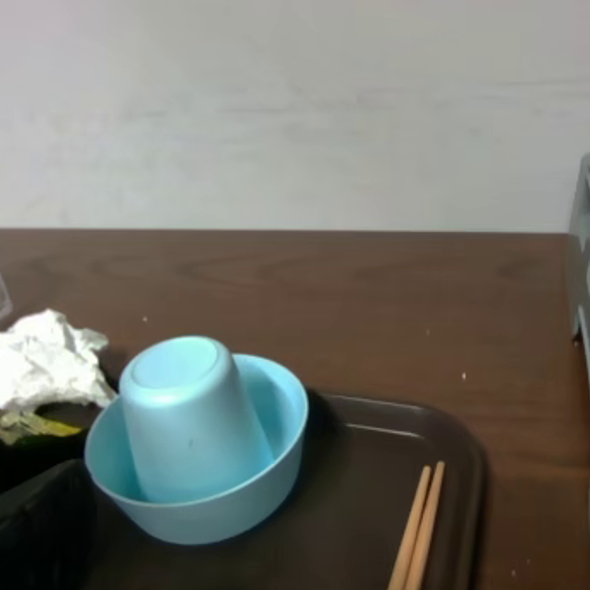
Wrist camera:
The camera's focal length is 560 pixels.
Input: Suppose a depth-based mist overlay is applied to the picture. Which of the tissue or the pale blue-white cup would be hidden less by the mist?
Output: the pale blue-white cup
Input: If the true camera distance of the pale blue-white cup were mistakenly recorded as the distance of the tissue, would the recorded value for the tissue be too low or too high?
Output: too low
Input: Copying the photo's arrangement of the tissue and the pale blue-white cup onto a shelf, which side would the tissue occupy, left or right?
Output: left
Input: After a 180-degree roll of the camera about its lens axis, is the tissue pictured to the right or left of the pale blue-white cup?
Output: right
